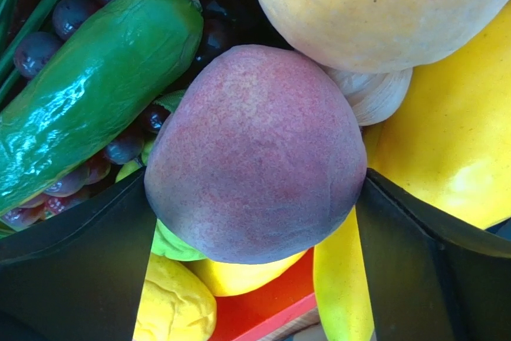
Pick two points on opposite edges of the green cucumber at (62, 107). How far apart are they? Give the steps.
True size ~ 2.9 cm
Endpoints: (34, 78), (101, 148)
Apparent size = sqrt((101 - 34)**2 + (148 - 78)**2) = 97 px
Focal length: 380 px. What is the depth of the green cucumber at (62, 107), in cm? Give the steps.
Depth = focal length * true size / apparent size = 380 * 2.9 / 97 = 11.4 cm
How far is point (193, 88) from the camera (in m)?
0.119
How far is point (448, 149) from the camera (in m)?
0.142
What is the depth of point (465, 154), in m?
0.139
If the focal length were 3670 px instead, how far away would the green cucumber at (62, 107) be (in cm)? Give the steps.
Depth = focal length * true size / apparent size = 3670 * 2.9 / 97 = 109.7 cm
